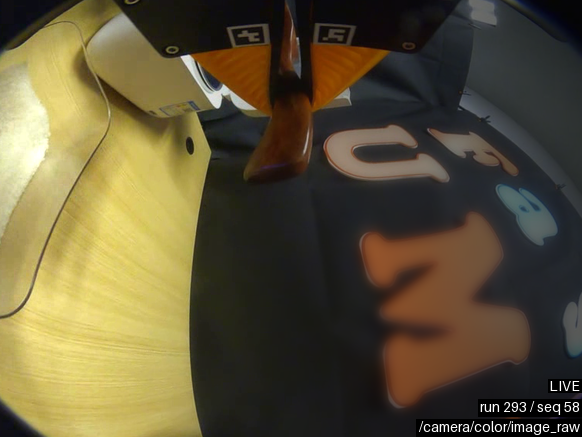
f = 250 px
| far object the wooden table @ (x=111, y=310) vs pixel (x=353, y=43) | wooden table @ (x=111, y=310) |
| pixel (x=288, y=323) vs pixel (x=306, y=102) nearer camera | pixel (x=306, y=102) |
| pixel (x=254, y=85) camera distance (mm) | 101 |
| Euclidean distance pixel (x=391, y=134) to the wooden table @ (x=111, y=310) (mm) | 845 |
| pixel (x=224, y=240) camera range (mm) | 558 |
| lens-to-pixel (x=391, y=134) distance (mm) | 682 |
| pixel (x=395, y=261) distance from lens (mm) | 423 |
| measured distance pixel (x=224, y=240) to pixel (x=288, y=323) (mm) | 265 |
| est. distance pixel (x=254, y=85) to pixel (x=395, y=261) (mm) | 419 |
